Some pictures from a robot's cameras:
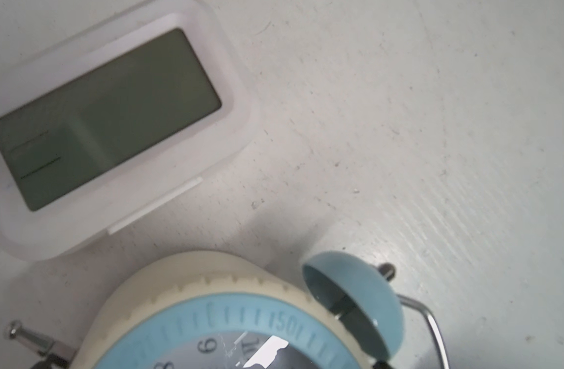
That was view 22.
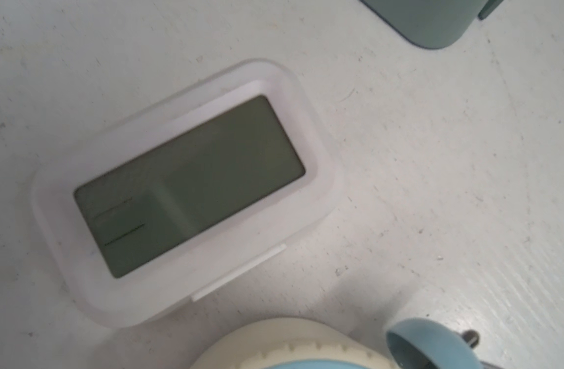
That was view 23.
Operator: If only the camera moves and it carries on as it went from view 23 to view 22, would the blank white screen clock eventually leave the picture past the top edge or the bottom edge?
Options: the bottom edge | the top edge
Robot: the top edge
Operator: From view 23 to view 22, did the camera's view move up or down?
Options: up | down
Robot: down
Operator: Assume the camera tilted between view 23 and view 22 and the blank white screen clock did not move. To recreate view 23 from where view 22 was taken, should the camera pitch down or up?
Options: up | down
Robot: up
